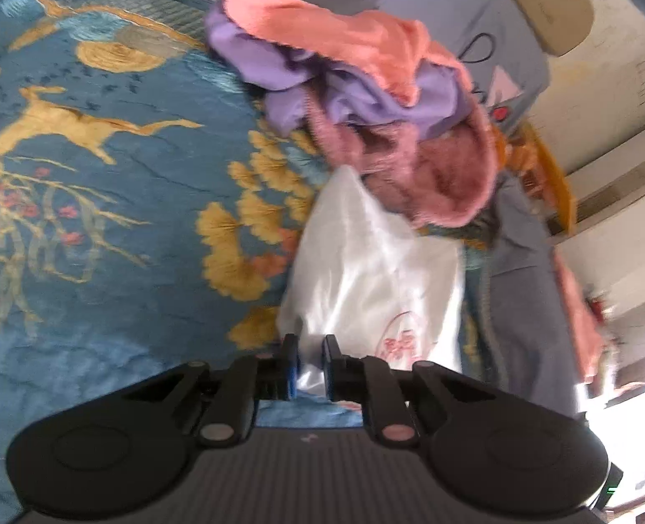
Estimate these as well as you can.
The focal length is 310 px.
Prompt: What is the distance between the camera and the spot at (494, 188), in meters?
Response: 0.594 meters

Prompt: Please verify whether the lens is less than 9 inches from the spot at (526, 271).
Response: no

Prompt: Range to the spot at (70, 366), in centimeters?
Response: 10.7 centimeters

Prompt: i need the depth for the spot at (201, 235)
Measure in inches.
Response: 7.5 inches

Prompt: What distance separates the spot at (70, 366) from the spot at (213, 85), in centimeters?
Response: 27.6 centimeters

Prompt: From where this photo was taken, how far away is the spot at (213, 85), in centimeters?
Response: 25.9 centimeters

